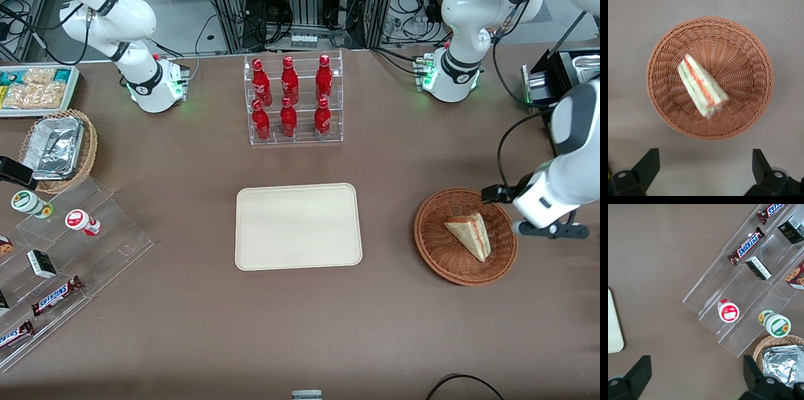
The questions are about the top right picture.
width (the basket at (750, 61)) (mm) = 286
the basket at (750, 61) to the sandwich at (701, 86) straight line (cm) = 14.7
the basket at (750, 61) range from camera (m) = 0.388
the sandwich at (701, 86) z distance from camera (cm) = 32.2
